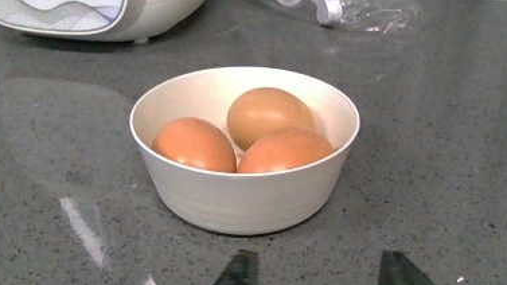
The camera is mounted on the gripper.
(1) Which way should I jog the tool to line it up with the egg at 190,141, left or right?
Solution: Left.
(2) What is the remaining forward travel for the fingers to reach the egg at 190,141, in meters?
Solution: 0.157 m.
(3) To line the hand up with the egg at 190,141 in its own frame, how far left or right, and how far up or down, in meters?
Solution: Left: 0.046 m, then down: 0.063 m.
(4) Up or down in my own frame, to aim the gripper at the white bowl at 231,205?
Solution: Down.
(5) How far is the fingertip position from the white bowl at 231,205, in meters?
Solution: 0.148 m.
